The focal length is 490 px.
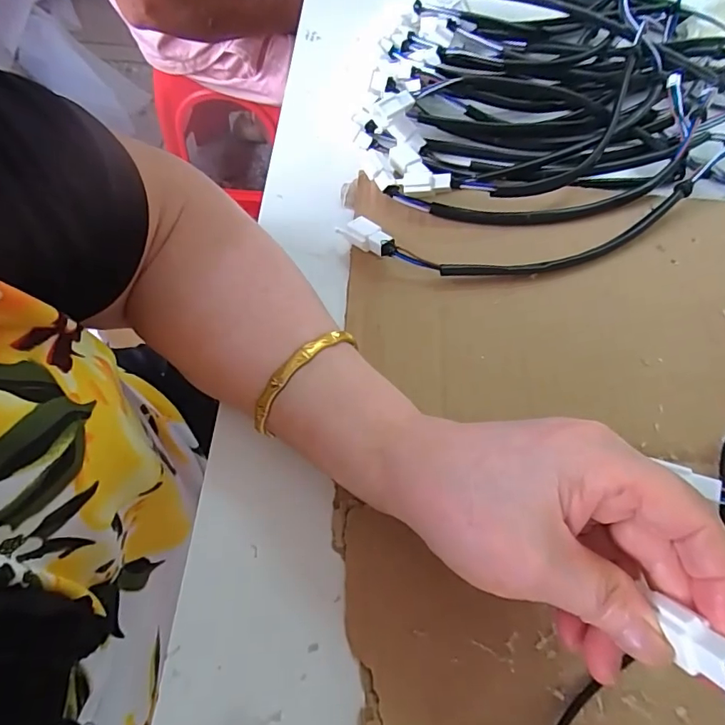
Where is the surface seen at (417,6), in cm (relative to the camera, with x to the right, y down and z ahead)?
(4.7, -30.7, 39.8)

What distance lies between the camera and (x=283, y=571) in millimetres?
237

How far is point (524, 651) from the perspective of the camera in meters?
0.221

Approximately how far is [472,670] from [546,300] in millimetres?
196

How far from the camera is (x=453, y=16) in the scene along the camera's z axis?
394mm

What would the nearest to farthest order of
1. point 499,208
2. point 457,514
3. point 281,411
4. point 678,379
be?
point 457,514 < point 281,411 < point 678,379 < point 499,208

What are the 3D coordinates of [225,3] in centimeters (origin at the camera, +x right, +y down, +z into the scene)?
(-21.6, -56.7, 73.0)

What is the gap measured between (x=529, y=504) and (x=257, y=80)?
91.8 centimetres

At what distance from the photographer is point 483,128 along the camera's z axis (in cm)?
35.4

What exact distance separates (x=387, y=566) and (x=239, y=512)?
0.074 m

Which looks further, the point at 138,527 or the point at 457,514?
the point at 138,527

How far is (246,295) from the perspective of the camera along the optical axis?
0.740 feet

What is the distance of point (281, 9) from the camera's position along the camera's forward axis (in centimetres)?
75.1

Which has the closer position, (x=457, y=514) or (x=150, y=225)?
(x=457, y=514)

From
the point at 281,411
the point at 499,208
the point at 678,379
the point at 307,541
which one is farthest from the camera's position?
the point at 499,208

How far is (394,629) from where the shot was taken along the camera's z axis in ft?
0.735

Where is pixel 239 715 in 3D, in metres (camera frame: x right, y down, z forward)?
(-0.049, 0.141, 0.213)

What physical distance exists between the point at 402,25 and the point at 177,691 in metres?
0.483

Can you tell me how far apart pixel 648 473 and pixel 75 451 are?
0.195 m

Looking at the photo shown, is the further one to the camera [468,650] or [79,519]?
[468,650]

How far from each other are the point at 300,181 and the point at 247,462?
0.634 ft

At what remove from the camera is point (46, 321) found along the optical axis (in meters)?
0.189

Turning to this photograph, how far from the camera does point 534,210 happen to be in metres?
0.323
